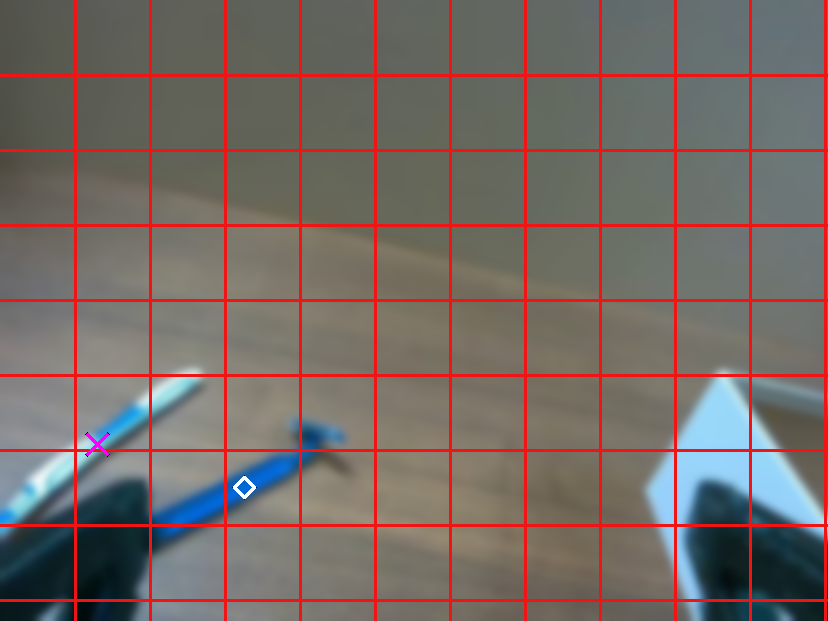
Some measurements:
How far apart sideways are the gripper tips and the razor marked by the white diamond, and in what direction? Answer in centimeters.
Left: 9.5 centimetres.
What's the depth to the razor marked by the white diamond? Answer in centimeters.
29.8 centimetres.
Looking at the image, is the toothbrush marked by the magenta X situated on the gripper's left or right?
Left.
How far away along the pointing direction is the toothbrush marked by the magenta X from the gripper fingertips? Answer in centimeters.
16.2 centimetres.
